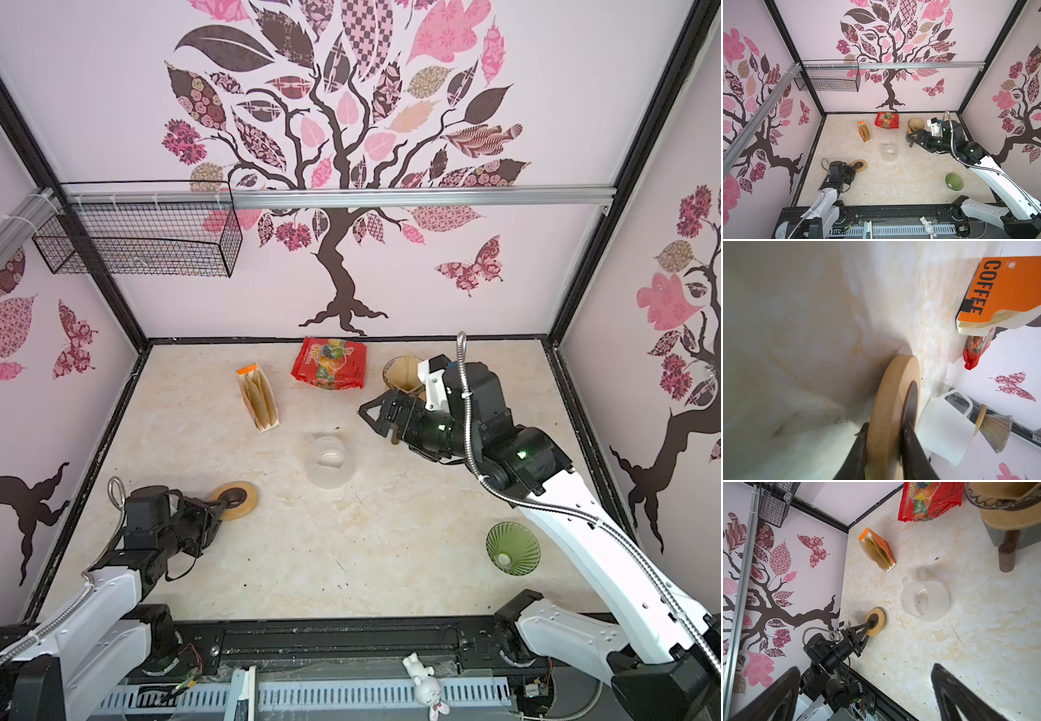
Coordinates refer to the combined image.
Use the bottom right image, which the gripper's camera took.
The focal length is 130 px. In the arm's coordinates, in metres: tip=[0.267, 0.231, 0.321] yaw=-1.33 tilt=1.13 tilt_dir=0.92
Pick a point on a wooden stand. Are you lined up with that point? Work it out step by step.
Wooden stand: at (1008, 548)
Going straight down, the gripper lands at: (982, 651)
Gap right in the image ≈ 0.081 m
Gap up in the image ≈ 0.141 m
Image right, in the arm's axes = (cos(yaw), sin(yaw)) = (cos(-1.33), sin(-1.33)) = (0.238, -0.971)
Image up, in the arm's axes = (-sin(yaw), cos(yaw)) = (0.971, 0.238)
Move = gap right × image right + gap up × image up = 0.081 × (0.238, -0.971) + 0.141 × (0.971, 0.238) = (0.156, -0.045) m
Target = tip + move = (0.267, 0.231) + (0.156, -0.045) = (0.423, 0.186) m
Length of the move = √(0.156² + (-0.045)²) = 0.162 m
Lined up (within 0.02 m)? 0.162 ≥ 0.02, so no
